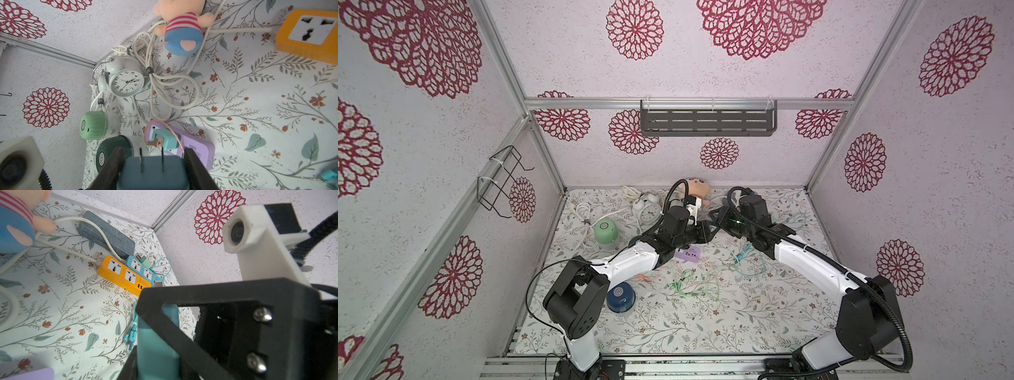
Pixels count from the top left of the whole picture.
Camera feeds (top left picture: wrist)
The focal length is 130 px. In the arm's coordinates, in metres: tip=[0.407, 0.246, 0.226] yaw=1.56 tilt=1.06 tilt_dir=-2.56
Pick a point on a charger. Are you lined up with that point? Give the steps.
Charger: pixel (150, 178)
Spot straight below the gripper: (154, 156)
Gap right in the picture ≈ 0.008 m (measured parallel to the ground, though from here the point appears left of the landing spot)
Gap up in the picture ≈ -0.008 m
Picture right, in the arm's axes = (cos(yaw), sin(yaw)) = (cos(1.56), sin(1.56)) = (0.011, 1.000)
Picture up, in the arm's axes = (-sin(yaw), cos(yaw)) = (-1.000, 0.011)
Move = gap right × picture right + gap up × picture up = 0.008 × (0.011, 1.000) + (-0.008) × (-1.000, 0.011) = (0.008, 0.008) m
Goal = tip + move = (0.407, 0.246) + (0.008, 0.008) = (0.415, 0.254) m
Length of the move = √(0.008² + 0.008²) = 0.011 m
Lined up (within 0.02 m)? 0.011 < 0.02, so yes
